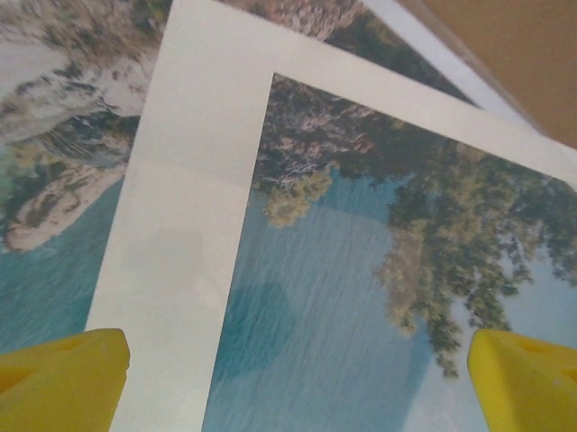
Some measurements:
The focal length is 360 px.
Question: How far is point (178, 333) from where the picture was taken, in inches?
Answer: About 5.5 inches

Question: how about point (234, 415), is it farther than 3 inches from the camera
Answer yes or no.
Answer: Yes

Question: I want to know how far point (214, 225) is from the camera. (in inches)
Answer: About 5.9 inches

